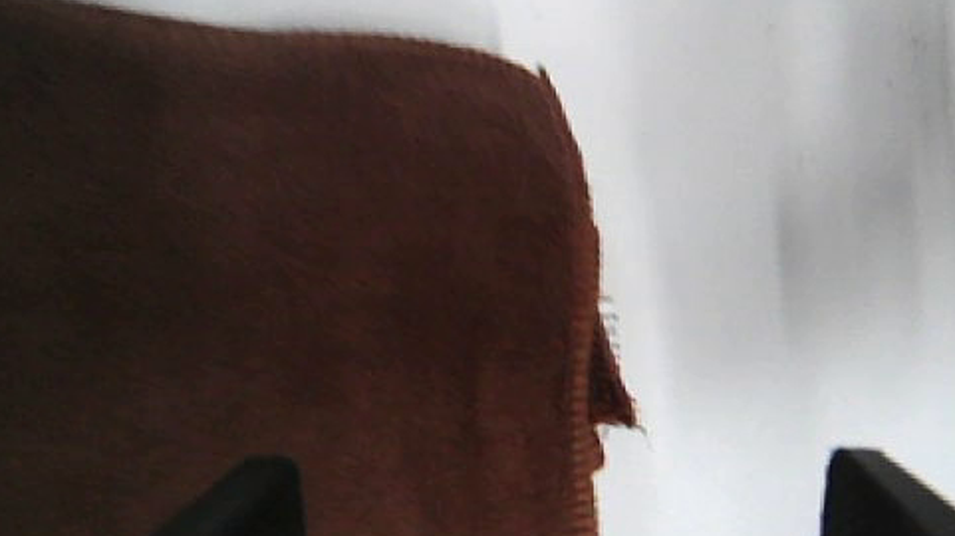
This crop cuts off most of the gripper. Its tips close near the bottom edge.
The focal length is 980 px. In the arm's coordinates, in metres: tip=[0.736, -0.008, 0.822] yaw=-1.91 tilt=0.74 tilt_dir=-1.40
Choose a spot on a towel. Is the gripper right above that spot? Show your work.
Towel: pixel (219, 245)
Going straight down, the gripper lands at: (259, 415)
Error right in the image ~ -0.007 m
Error up in the image ~ 0.032 m
Image right, in the arm's axes = (cos(yaw), sin(yaw)) = (cos(-1.91), sin(-1.91)) = (-0.333, -0.943)
Image up, in the arm's axes = (-sin(yaw), cos(yaw)) = (0.943, -0.333)
Move = error right * image right + error up * image up = -0.007 * (-0.333, -0.943) + 0.032 * (0.943, -0.333) = (0.033, -0.004) m
New position = tip + move = (0.736, -0.008) + (0.033, -0.004) = (0.769, -0.012) m
Length of the move = sqrt(0.033**2 + (-0.004)**2) = 0.033 m
Lined up (within 0.02 m)? 0.033 >= 0.02, so no
